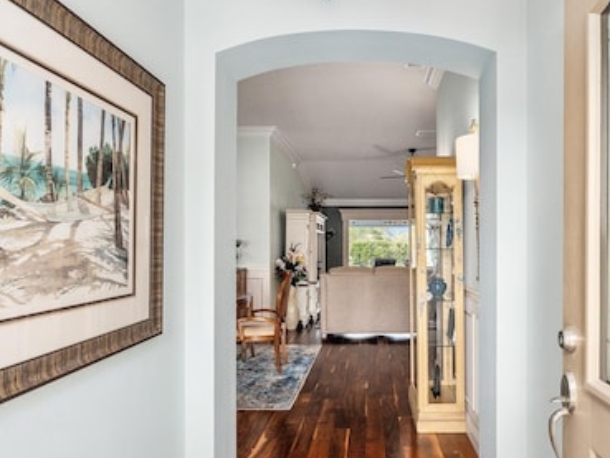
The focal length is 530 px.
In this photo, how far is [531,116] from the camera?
198 centimetres

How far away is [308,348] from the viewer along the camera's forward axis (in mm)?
6297

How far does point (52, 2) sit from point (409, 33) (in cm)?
132

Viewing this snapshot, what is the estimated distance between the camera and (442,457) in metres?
2.94

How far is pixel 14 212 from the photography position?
47.0 inches

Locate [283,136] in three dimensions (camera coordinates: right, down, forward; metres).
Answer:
(-0.26, -1.25, 7.43)

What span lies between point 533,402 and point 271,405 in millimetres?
2472

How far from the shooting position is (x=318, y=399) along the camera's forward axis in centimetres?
418

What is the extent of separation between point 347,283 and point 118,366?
513 cm

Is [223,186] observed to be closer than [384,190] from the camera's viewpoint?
Yes

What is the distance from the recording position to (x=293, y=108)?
6.05 metres

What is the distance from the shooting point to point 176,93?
2.15 m

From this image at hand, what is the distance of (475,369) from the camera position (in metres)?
3.08

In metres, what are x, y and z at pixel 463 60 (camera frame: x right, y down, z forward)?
(0.70, -0.73, 2.29)

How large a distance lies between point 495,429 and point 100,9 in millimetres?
2007

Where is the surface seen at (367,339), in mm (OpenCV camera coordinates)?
(824, 1426, 6771)

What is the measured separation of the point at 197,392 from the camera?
7.23ft

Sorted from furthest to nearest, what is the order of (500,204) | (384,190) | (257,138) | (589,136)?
(384,190) → (257,138) → (500,204) → (589,136)

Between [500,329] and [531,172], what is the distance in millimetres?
630

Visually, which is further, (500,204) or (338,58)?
(338,58)

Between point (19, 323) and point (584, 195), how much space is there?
123cm

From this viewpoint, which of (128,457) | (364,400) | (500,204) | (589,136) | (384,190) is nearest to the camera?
(589,136)

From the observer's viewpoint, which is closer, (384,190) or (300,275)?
(300,275)
